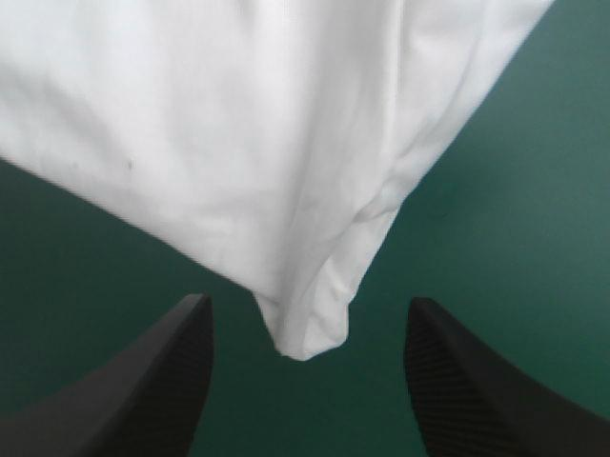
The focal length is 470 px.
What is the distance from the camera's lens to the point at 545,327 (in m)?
0.183

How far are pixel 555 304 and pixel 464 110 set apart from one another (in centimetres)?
8.3

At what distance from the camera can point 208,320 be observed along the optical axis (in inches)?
4.57

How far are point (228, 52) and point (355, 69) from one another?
44 mm

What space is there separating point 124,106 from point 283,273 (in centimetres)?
8.3

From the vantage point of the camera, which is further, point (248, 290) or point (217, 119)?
point (248, 290)

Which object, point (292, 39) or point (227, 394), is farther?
point (227, 394)

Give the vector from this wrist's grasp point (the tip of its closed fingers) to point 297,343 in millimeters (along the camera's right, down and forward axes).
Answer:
(-4, 20, 58)

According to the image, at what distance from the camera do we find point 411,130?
0.150 m

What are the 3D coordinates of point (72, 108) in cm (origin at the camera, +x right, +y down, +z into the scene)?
(-8.2, -3.5, 16.9)

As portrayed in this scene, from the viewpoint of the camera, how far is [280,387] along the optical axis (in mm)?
212

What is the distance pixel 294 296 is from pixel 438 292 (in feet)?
0.190

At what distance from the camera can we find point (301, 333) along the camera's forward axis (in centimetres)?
17.9

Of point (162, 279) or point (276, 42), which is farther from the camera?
point (162, 279)

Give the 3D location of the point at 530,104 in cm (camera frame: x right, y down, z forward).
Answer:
(7.5, -3.4, 15.7)

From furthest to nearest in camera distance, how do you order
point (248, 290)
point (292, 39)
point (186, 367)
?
point (248, 290) → point (292, 39) → point (186, 367)

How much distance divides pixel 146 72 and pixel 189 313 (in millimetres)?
97

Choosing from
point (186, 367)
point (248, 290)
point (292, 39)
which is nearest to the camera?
point (186, 367)

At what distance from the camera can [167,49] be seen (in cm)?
16.3

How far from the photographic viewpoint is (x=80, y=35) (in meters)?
0.165

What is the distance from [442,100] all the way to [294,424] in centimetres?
15.7

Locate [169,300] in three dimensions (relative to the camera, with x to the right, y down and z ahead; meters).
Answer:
(-0.059, 0.041, 0.207)

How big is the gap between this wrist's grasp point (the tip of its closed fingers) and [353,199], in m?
0.051

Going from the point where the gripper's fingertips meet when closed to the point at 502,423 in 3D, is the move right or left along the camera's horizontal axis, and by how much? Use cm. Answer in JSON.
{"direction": "right", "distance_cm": 2.7}

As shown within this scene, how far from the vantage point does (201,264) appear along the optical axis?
0.588 feet

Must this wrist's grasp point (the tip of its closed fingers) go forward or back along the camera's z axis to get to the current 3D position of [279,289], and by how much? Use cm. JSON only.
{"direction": "forward", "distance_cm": 5.5}

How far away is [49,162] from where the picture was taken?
179 mm
